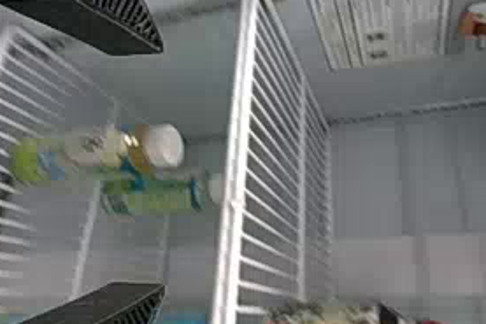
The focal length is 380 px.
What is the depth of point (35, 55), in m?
0.451
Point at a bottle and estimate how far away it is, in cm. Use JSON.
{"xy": [106, 153], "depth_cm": 36.7}
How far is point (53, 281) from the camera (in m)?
0.438
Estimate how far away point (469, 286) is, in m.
0.507
